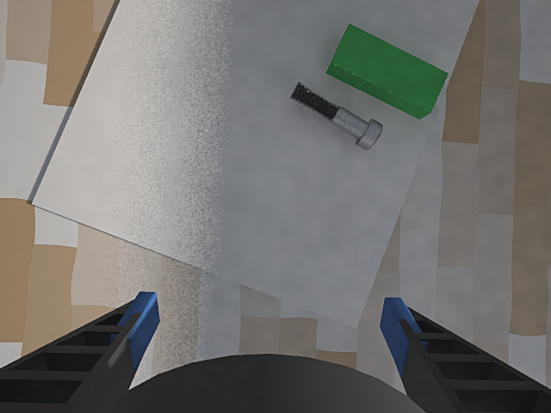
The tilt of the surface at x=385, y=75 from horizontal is 0°.
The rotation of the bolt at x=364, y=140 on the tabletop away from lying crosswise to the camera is 30°.
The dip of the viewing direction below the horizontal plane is 86°.
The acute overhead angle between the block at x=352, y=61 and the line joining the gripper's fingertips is 23°.
